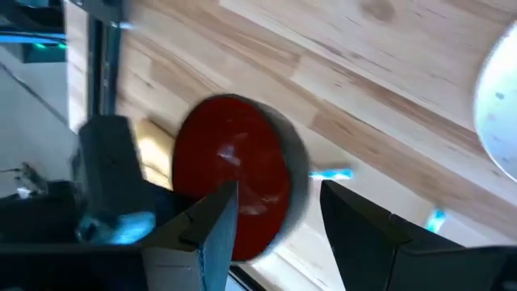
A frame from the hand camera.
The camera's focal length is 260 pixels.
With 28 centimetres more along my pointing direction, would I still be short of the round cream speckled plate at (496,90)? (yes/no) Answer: No
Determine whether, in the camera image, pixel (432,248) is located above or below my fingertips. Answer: Below
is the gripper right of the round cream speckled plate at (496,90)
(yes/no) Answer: No
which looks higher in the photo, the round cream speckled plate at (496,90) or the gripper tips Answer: The round cream speckled plate at (496,90)
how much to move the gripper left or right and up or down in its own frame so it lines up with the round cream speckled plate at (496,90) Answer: 20.5 centimetres to the right; 2.4 centimetres up
